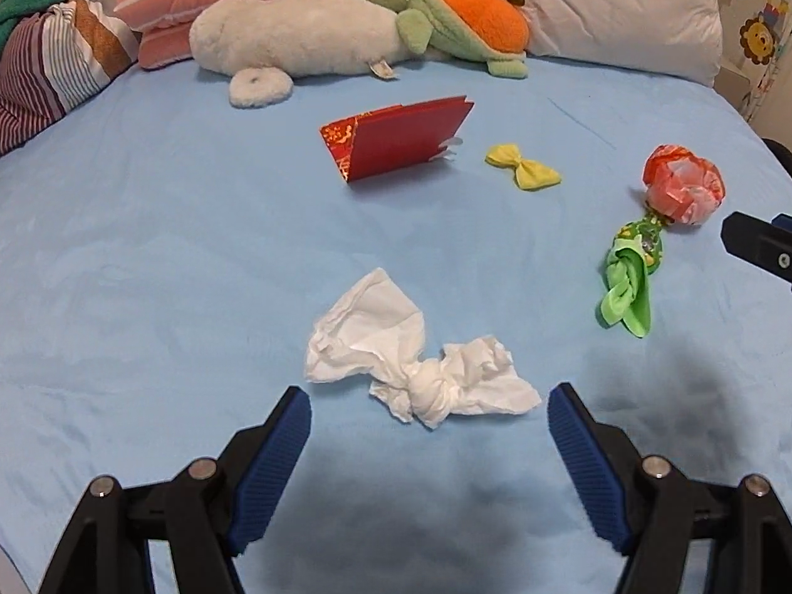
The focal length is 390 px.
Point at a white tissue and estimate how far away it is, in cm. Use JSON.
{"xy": [371, 333], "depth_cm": 20.2}
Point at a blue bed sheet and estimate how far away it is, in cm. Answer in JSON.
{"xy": [128, 285], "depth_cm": 23.7}
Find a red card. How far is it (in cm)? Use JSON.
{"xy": [389, 138], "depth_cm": 25.7}
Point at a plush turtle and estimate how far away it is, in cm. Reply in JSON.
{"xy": [458, 16], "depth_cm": 36.9}
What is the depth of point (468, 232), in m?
0.285
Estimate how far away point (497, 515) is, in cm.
18.4
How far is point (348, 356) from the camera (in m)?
0.193
